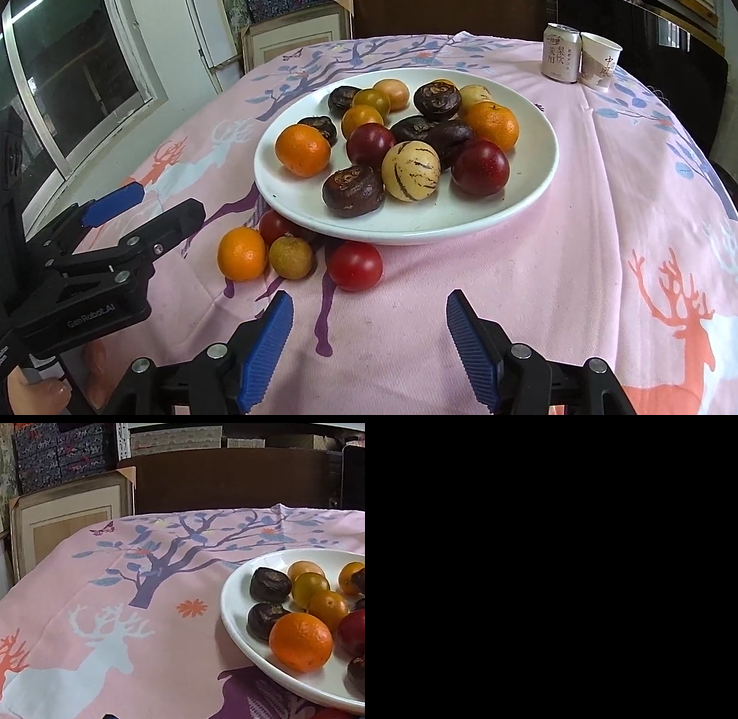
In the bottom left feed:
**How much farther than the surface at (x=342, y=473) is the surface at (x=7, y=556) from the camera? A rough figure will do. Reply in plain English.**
Looks like 319 mm.

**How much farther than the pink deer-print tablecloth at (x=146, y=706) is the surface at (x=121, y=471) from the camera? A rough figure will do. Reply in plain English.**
Looks like 1008 mm.

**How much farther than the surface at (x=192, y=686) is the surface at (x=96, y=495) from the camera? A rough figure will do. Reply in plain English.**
Looks like 1026 mm.

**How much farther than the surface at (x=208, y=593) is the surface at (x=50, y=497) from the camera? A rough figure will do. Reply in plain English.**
Looks like 925 mm.

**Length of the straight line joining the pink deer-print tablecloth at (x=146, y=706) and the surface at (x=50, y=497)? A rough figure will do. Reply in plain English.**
roughly 1300 mm

